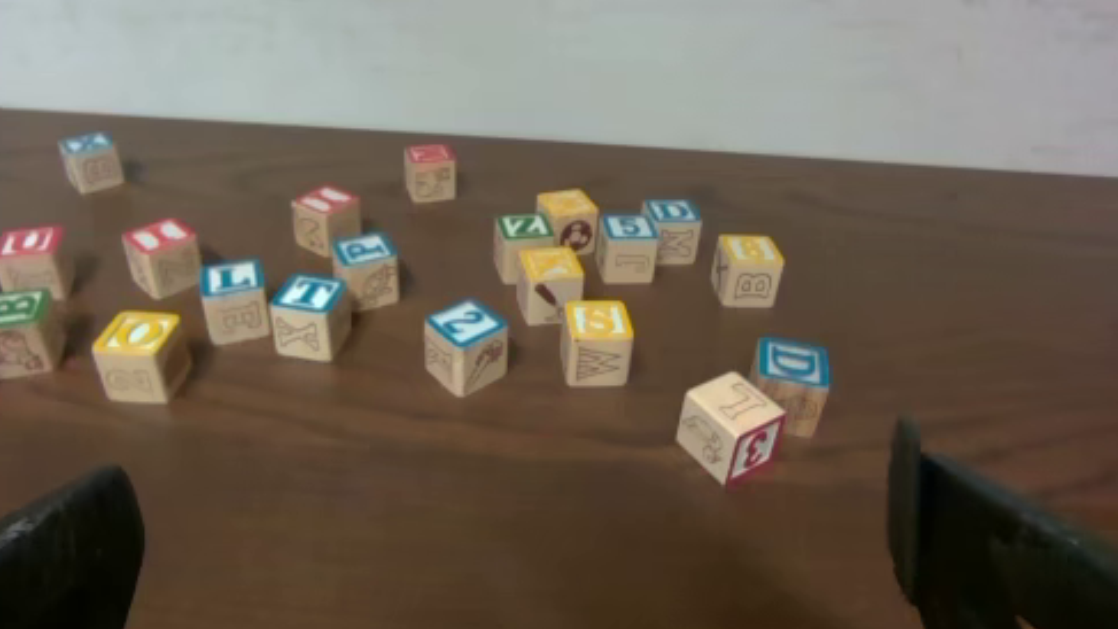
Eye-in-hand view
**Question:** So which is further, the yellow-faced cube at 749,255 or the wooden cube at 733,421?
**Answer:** the yellow-faced cube

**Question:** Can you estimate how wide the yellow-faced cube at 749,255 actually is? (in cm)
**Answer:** 4cm

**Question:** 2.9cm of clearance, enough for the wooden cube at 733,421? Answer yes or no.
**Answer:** no

